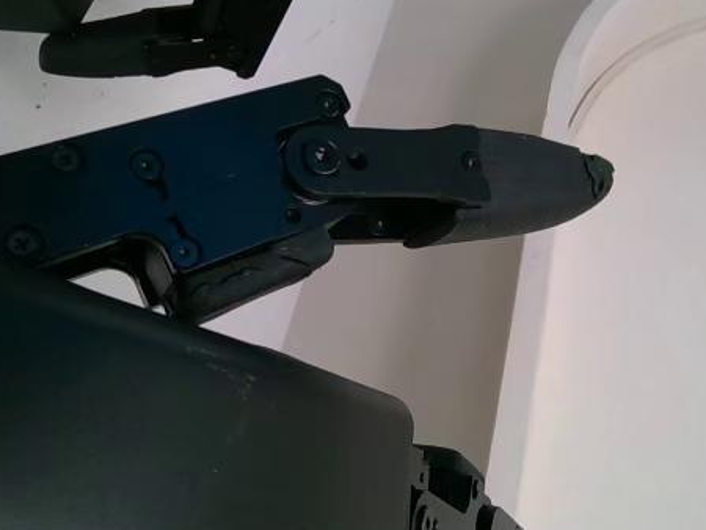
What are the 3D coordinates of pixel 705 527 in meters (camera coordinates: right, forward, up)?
(0.463, 0.802, -0.345)

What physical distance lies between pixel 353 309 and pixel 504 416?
1.249 ft

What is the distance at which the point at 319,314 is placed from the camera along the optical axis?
110.4 centimetres

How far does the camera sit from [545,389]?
0.919m

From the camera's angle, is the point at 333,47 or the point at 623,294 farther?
the point at 623,294

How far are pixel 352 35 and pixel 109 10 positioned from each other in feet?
1.440

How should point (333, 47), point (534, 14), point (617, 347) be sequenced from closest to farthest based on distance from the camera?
point (333, 47) < point (617, 347) < point (534, 14)

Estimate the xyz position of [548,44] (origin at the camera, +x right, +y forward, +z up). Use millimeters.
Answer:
(372, 1152, 420)

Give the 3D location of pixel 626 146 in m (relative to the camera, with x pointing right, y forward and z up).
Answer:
(0.463, 1.025, 0.201)

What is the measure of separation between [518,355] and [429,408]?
245 mm

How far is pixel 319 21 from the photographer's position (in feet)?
2.073

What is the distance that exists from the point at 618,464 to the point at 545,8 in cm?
84.4

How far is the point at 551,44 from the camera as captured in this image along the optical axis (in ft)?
3.772

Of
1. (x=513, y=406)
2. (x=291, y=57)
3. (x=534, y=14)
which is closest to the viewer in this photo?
(x=291, y=57)

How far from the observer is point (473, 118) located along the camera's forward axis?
1149mm

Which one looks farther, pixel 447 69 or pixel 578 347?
pixel 447 69

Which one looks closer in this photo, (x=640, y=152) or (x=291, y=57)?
(x=291, y=57)

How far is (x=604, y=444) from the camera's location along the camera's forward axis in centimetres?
87.0

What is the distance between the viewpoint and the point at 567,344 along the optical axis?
935mm

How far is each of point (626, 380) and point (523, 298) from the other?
0.224m

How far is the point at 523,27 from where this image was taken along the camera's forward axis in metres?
1.178

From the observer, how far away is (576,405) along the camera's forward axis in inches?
35.44

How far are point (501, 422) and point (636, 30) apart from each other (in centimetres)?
70.1
